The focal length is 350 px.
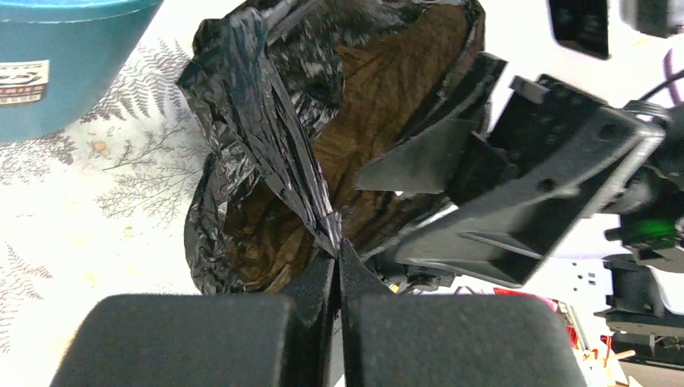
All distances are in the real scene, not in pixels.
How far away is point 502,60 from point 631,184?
11.2cm

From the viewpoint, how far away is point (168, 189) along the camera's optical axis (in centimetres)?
39.9

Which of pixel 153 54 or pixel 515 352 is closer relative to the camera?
pixel 515 352

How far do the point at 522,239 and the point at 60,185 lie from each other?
400mm

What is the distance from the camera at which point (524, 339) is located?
0.031 m

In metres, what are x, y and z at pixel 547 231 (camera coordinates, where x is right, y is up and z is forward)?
(0.105, -0.018, 0.177)

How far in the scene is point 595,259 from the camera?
1.533 feet

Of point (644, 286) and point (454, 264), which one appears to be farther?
point (644, 286)

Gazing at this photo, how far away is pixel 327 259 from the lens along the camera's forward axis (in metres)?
0.116

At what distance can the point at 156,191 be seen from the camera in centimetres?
39.0

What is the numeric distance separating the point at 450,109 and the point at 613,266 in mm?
395

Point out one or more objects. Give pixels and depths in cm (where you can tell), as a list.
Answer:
- bin (56, 64): 17.7 cm
- bag (258, 137)

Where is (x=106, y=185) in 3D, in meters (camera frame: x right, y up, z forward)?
(-0.247, 0.013, 0.358)

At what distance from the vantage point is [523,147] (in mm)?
204

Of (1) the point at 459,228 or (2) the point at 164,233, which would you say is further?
(2) the point at 164,233

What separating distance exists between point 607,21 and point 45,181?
17.55 inches

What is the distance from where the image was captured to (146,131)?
0.393m

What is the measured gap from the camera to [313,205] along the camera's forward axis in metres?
0.123
